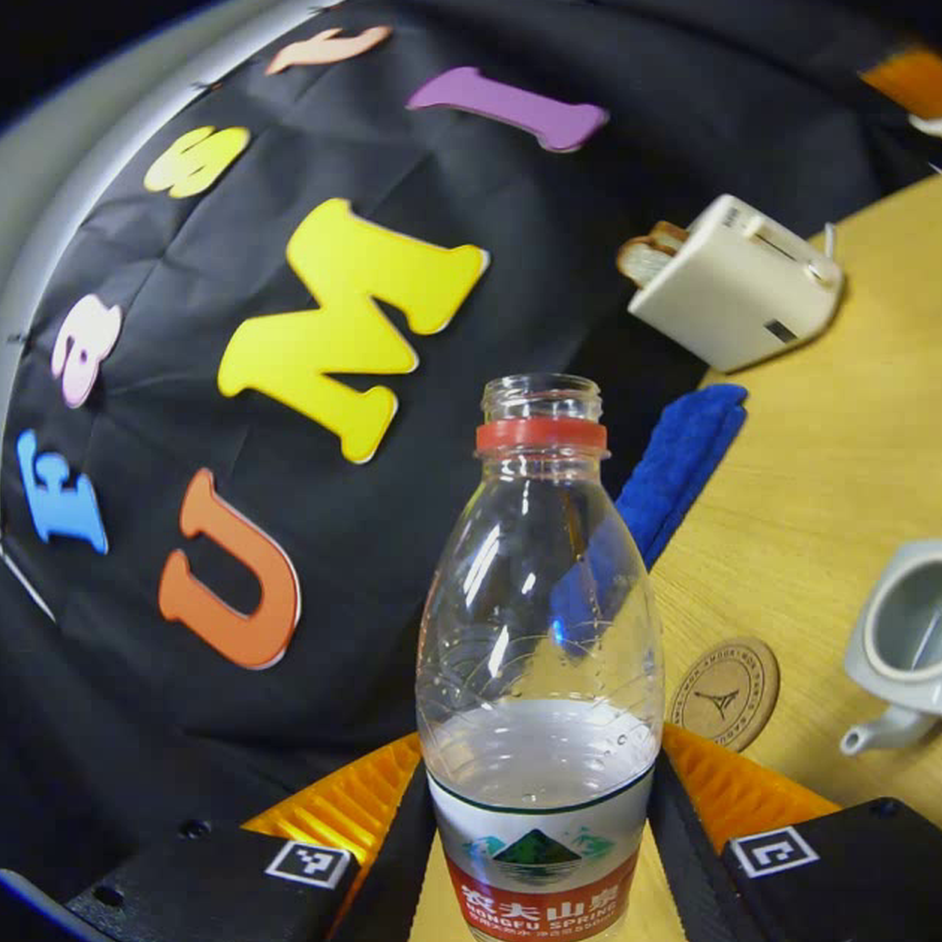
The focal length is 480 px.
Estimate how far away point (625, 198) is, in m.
0.487
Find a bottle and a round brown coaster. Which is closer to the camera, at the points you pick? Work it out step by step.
Bottle: at (542, 667), depth ≈ 8.9 cm
Round brown coaster: at (728, 687), depth ≈ 25.6 cm
Comparison: 8.9 < 25.6
Closer to the camera: bottle
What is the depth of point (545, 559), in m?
0.093
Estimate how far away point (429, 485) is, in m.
0.581
